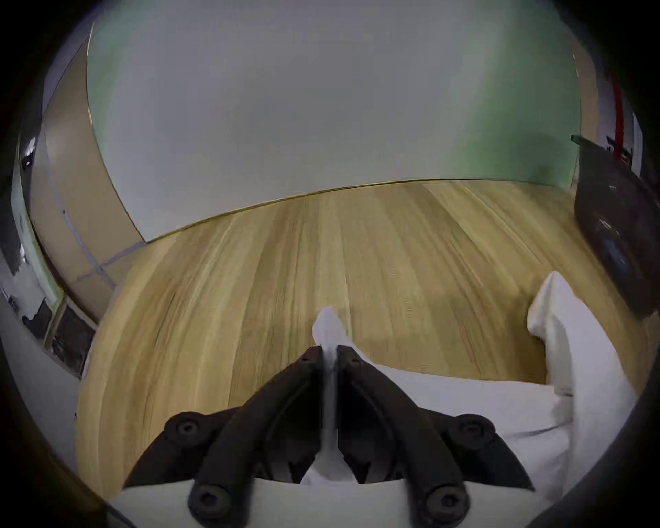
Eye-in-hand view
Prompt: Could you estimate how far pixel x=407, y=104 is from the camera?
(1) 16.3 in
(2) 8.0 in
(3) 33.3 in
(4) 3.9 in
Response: (2)

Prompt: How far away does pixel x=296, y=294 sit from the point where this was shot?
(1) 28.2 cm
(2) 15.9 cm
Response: (2)

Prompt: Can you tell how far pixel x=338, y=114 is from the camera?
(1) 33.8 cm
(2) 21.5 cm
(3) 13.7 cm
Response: (2)

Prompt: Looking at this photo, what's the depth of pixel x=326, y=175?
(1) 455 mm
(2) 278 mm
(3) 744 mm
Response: (2)

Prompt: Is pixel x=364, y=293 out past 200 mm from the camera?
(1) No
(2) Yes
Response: (1)

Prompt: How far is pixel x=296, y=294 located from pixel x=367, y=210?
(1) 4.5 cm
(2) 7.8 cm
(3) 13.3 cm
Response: (3)

